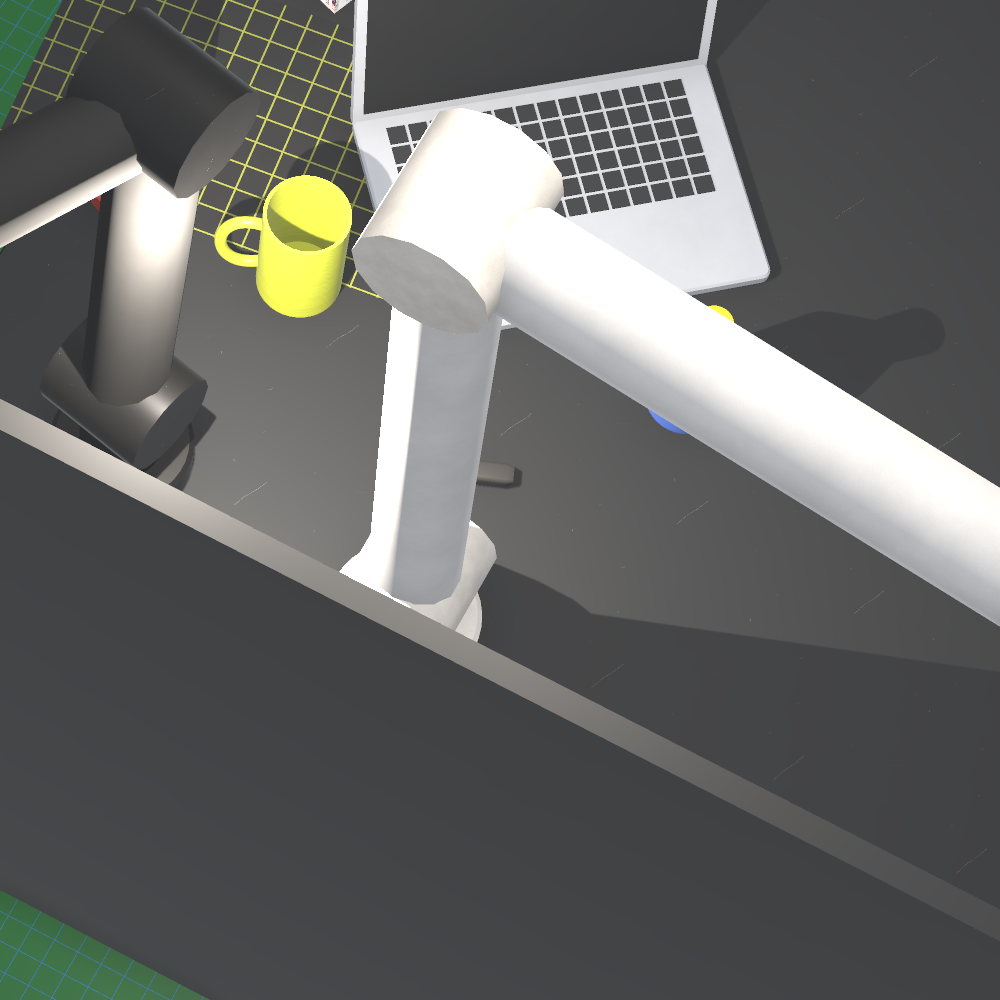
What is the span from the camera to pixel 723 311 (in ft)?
8.570

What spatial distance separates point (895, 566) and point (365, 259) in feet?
2.734

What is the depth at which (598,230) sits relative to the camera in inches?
109.31

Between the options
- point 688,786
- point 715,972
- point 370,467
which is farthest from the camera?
point 370,467

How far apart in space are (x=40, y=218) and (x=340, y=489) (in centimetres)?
56.3

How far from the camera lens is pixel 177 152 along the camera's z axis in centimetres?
213.5

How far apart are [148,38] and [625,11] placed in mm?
713

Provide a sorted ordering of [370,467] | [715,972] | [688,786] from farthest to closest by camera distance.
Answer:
[370,467] > [715,972] > [688,786]

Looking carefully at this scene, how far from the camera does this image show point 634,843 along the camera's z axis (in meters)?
2.336

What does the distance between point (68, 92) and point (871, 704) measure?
2.882ft

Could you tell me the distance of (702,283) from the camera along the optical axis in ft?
9.084

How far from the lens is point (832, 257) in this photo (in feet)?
9.210

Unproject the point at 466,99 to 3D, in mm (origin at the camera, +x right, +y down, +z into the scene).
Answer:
(-29, -342, 2804)

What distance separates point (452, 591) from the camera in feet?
8.206

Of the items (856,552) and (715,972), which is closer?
(715,972)

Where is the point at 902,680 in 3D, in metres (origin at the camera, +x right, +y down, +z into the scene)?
(0.326, 0.146, 2.664)

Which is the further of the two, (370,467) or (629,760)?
(370,467)

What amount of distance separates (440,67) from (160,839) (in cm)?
71.6

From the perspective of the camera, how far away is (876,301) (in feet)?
9.173

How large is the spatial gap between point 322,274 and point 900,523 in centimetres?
79.2

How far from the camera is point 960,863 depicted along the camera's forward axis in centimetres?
261.0

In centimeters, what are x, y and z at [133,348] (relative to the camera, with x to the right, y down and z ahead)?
(-26.9, -11.1, 241.2)

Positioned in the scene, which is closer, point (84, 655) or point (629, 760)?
point (629, 760)
